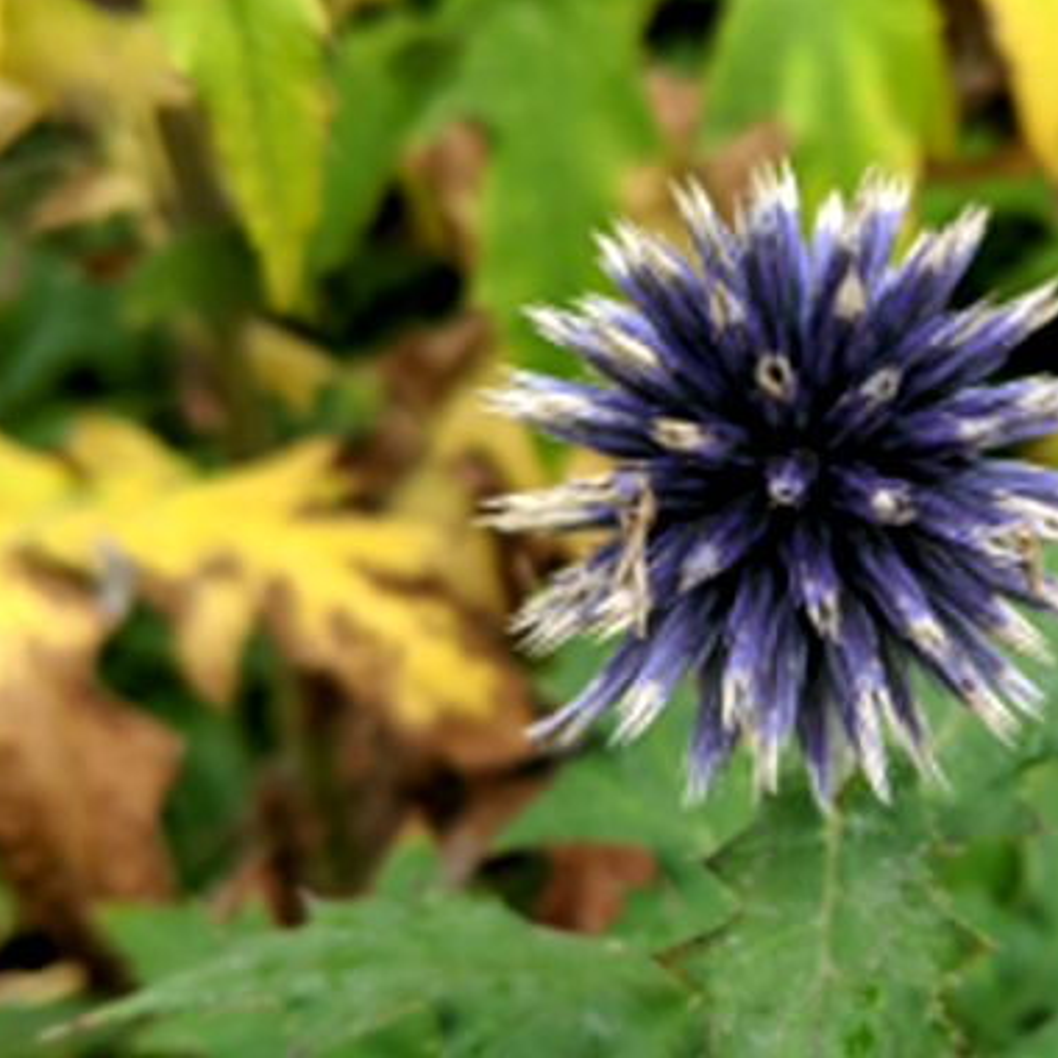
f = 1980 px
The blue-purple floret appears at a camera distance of 13.3 cm.
